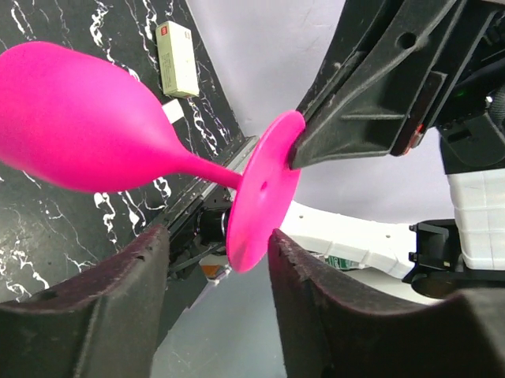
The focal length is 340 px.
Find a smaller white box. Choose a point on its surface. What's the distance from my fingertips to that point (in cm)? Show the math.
Where the fingertips would meet: at (216, 232), depth: about 14.9 cm
Smaller white box: at (175, 53), depth: about 54.2 cm
Ahead = object depth - fingertip depth = 54.2 - 14.9 = 39.3 cm
Right of the fingertips: about -7.1 cm
Down from the fingertips: about -24.0 cm
Total distance = sqrt(ahead^2 + right^2 + down^2) = sqrt(39.3^2 + (-7.1)^2 + (-24.0)^2) = 46.6 cm
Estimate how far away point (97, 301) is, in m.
0.069
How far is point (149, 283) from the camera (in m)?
0.109
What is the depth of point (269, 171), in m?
0.153
